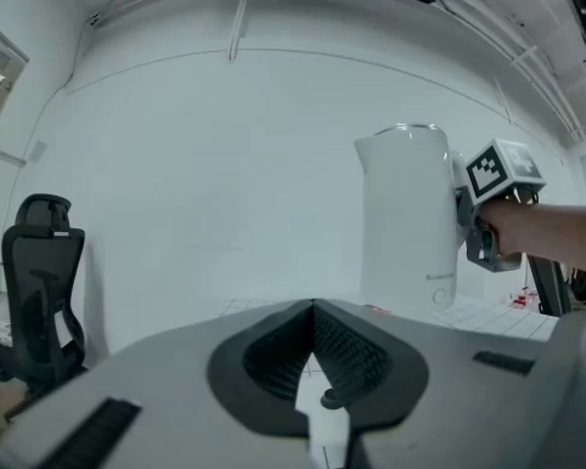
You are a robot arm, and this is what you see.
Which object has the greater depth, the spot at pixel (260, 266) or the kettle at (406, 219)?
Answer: the spot at pixel (260, 266)
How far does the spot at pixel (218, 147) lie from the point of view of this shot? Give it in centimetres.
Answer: 73.6 centimetres
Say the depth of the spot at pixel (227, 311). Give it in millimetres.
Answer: 569 millimetres
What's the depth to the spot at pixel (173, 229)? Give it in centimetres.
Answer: 72.2 centimetres
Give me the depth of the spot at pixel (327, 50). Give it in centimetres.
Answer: 76.2 centimetres
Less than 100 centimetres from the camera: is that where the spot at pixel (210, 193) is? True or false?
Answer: true
